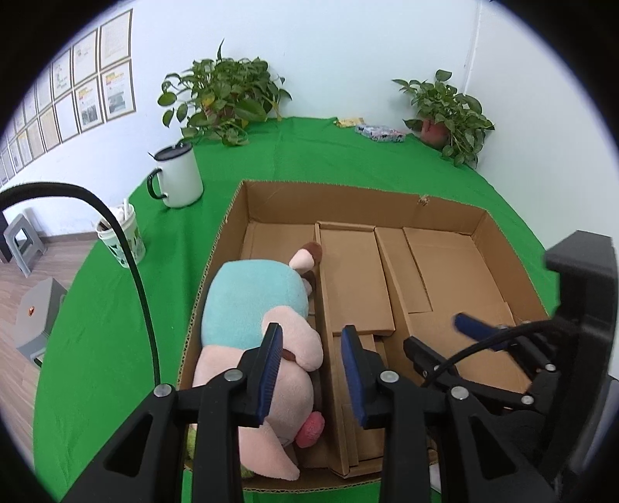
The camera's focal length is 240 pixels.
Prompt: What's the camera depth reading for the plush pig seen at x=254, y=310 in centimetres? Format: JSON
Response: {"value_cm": 16.1}

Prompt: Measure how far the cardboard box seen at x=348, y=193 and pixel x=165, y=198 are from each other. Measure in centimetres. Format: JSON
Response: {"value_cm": 33.8}

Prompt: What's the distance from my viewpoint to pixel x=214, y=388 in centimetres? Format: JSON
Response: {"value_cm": 6.8}

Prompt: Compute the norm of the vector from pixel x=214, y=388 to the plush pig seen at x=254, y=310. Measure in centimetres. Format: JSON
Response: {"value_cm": 9.4}

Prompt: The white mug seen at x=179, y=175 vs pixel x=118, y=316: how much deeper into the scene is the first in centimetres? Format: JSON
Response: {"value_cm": 11.6}

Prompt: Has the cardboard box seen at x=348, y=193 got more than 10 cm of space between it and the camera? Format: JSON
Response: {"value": true}

